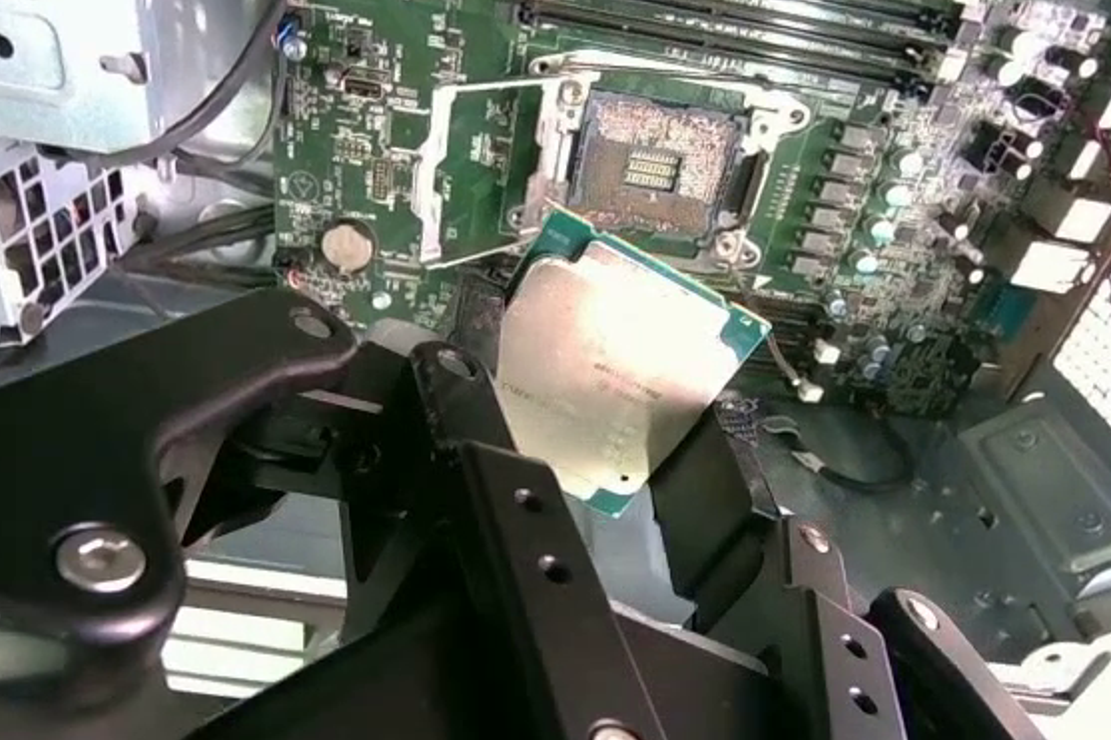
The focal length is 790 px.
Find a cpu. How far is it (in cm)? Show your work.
Pixel: (627, 387)
Edge pixels: (502, 310), (695, 424)
Apparent size = √((695 − 502)² + (424 − 310)²) = 224 px
Real size ≈ 4.3 cm
Depth = focal length × real size ÷ apparent size = 790 × 4.3 ÷ 224 = 15.2 cm
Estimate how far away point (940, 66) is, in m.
0.26
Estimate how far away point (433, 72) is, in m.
0.28
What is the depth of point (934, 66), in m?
0.26
